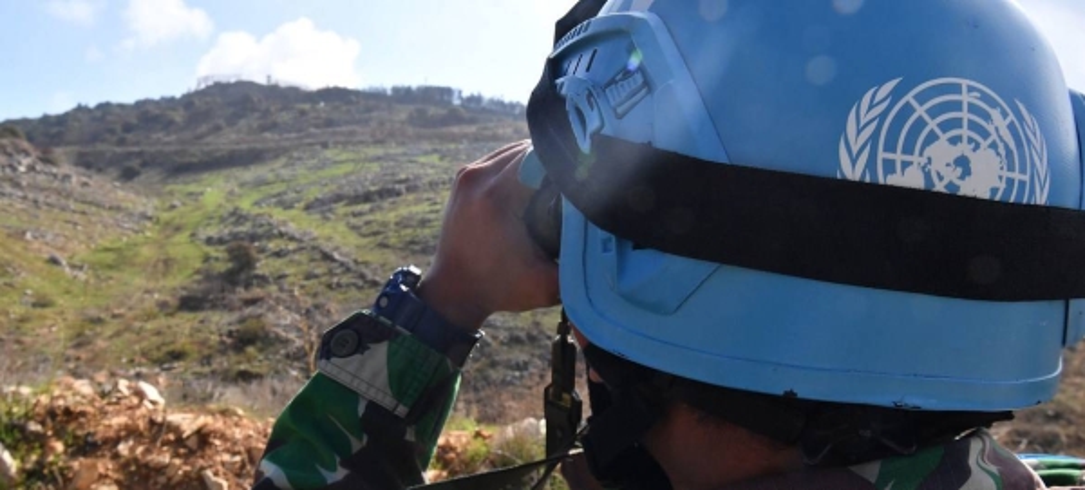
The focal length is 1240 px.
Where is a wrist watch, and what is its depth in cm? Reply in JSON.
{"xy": [422, 317], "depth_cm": 78.0}
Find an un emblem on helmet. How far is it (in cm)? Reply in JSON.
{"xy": [946, 141], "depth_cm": 57.8}
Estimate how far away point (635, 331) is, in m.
0.629
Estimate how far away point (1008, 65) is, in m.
0.599
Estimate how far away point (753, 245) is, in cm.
58.5
